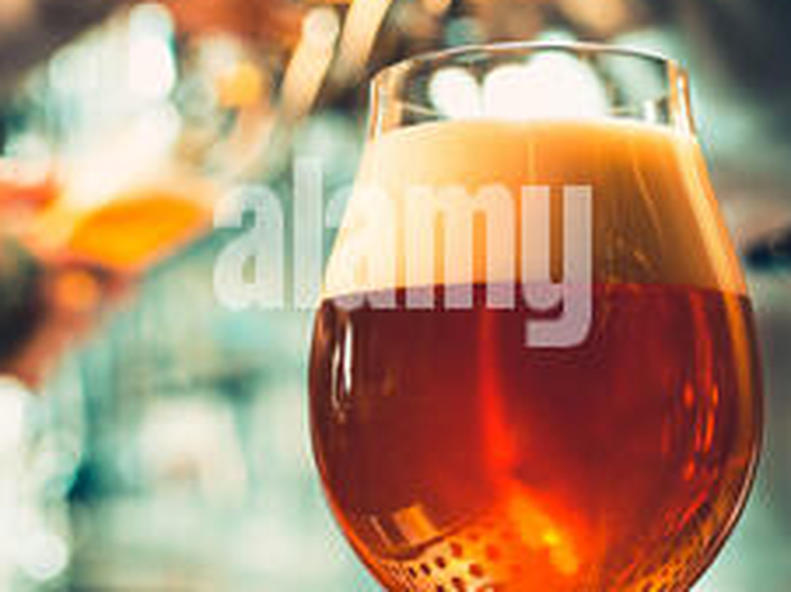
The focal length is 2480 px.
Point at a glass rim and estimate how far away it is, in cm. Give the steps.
Location: (519, 50)
Edges: (376, 71), (684, 68)
Apparent size = sqrt((684 - 376)^2 + (71 - 68)^2) = 308 px
Actual size: about 6.3 cm
Depth = focal length * actual size / apparent size = 2480 * 6.3 / 308 = 50.7 cm
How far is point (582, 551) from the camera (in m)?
0.45
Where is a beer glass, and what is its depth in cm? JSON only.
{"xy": [537, 436], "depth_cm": 45.1}
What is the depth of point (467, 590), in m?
0.46
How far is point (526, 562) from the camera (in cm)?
45.5
